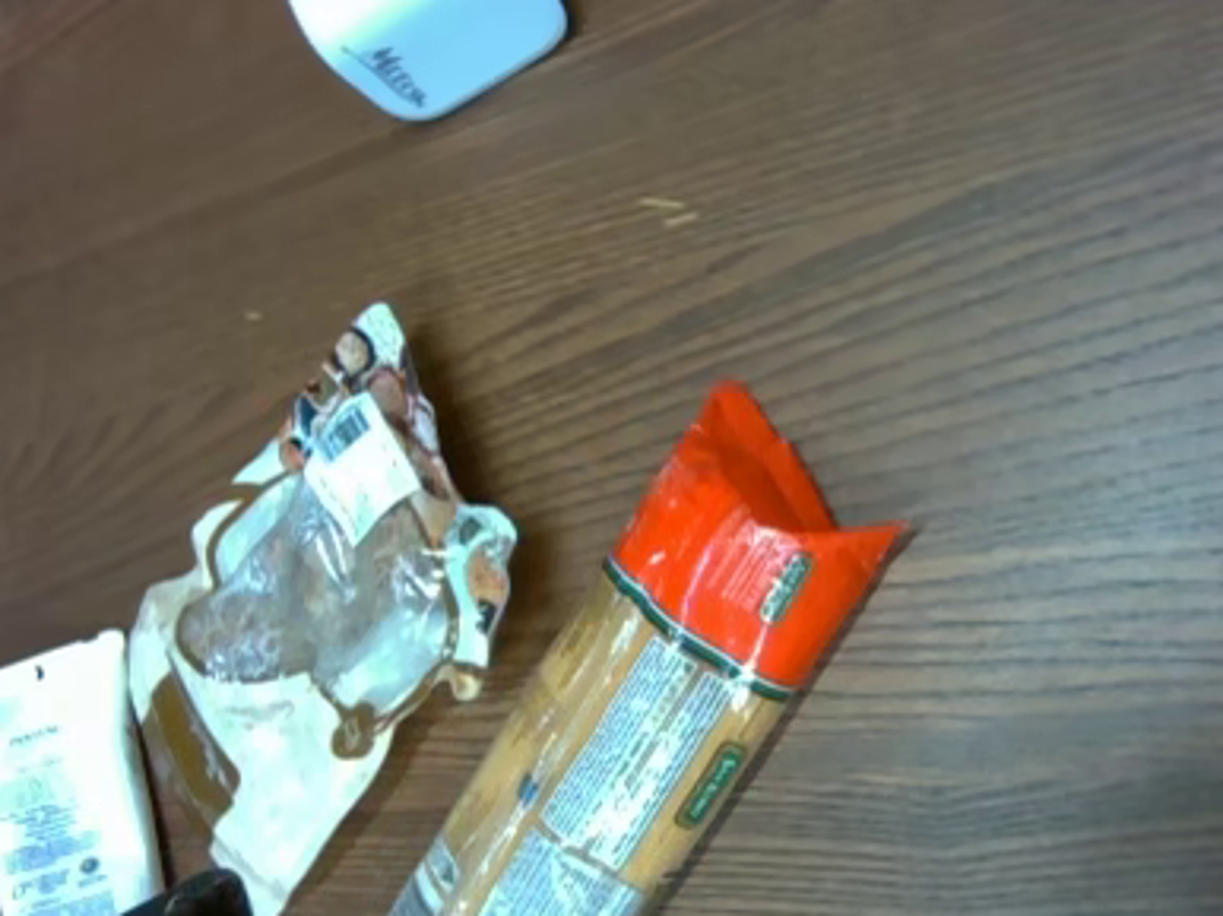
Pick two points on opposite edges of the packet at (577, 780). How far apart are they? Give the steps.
True size ~ 7.9 cm
Edge pixels: (501, 730), (689, 854)
Apparent size = sqrt((689 - 501)**2 + (854 - 730)**2) = 225 px
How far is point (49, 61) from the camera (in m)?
0.54
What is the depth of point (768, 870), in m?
0.35
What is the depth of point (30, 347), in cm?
52.8
